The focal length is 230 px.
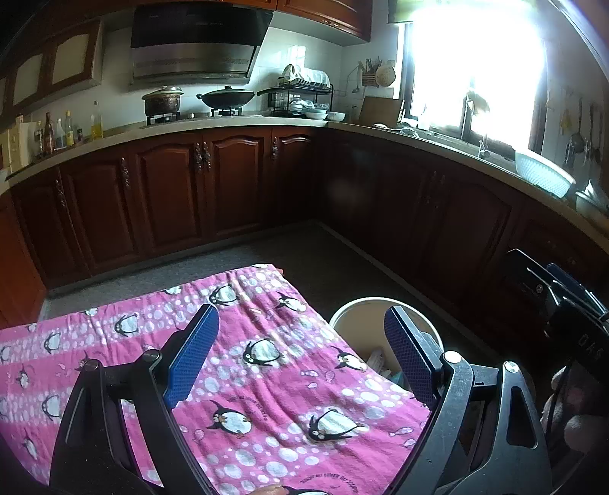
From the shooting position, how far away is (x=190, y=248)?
1.299m

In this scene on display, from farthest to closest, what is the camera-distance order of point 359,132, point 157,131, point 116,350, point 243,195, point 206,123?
1. point 243,195
2. point 359,132
3. point 206,123
4. point 157,131
5. point 116,350

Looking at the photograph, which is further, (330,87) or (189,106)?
(330,87)

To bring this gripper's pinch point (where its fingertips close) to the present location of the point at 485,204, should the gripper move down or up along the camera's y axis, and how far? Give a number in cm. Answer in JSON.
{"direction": "up", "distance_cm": 21.9}

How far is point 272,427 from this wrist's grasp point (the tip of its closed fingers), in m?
0.197

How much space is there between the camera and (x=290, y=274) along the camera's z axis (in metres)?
1.303

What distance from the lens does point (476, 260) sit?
0.823 m

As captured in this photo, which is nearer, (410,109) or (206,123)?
(206,123)

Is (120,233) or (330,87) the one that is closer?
(120,233)

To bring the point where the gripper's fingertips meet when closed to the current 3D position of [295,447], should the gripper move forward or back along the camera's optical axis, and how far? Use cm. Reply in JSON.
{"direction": "forward", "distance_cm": 6.4}

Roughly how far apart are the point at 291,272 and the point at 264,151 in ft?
2.335

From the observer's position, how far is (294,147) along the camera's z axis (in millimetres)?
1354

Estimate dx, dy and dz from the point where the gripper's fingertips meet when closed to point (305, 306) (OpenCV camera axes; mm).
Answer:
(7, 63, 268)

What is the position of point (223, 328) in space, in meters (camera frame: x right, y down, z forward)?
(-0.122, 0.124, 0.339)

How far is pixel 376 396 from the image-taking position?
0.243m

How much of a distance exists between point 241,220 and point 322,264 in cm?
56.5

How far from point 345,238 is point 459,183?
2.847ft

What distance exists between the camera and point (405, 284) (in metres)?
1.216

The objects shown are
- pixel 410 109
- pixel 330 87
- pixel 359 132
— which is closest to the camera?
pixel 359 132

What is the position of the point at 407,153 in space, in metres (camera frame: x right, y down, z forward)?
(0.518, -0.467, 0.989)

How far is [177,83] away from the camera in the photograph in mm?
1134

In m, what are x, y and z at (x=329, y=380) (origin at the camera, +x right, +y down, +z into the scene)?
(0.037, 0.173, 0.276)

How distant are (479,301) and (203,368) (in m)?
1.112

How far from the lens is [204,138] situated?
3.377ft

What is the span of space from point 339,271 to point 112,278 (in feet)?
4.481

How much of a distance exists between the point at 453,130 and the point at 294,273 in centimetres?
144.1

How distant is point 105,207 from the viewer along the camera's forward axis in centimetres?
86.9
